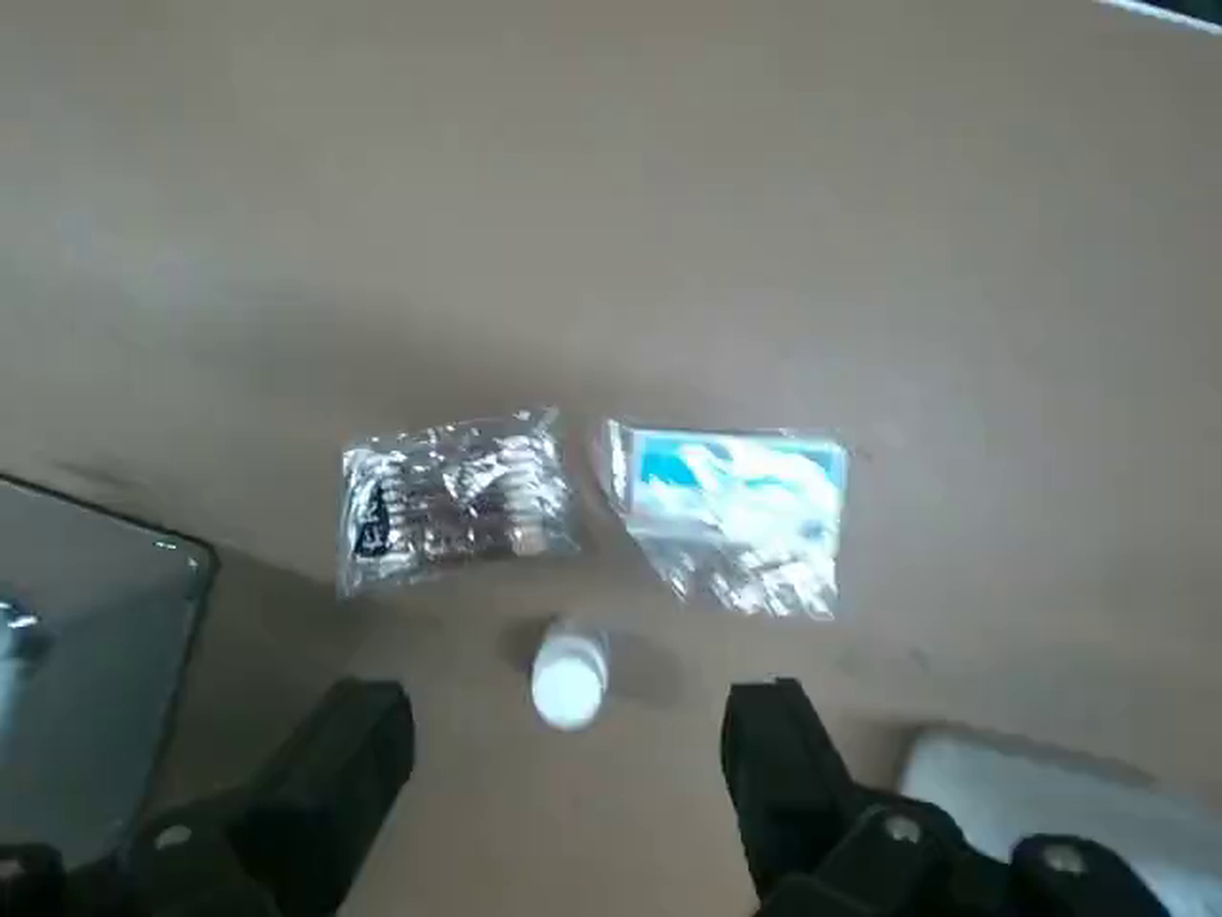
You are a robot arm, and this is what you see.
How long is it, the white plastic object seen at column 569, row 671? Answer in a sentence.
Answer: The span of the white plastic object seen at column 569, row 671 along its longest direction is 0.046 m.
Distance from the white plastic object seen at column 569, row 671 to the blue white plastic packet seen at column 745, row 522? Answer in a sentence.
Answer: The white plastic object seen at column 569, row 671 lies at a distance from the blue white plastic packet seen at column 745, row 522 of about 0.114 m.
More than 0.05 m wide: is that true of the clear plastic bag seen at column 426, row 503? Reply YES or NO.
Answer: YES
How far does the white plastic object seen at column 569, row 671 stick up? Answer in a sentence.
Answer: As it sits, the white plastic object seen at column 569, row 671 is 0.058 m tall.
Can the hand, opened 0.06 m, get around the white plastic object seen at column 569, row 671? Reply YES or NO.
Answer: YES
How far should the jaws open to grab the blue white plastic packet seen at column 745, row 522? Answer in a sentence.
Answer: The span of the blue white plastic packet seen at column 745, row 522 from edge to edge is 0.108 m.
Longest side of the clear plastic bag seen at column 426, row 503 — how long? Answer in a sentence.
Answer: The object referred to as the clear plastic bag seen at column 426, row 503 is roughly 0.113 m long.
